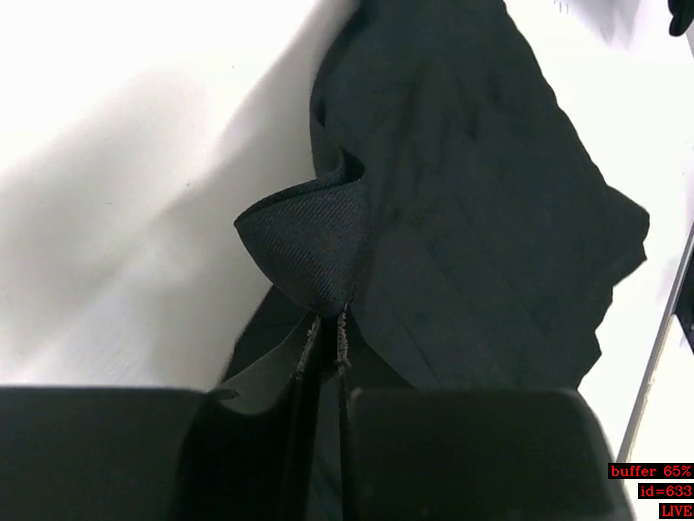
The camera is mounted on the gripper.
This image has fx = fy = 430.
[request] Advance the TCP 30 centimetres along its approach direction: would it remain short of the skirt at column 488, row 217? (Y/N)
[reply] N
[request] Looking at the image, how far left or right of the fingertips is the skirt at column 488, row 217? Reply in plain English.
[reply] The lateral offset of the skirt at column 488, row 217 from the gripper fingertips is 11.7 centimetres to the right.
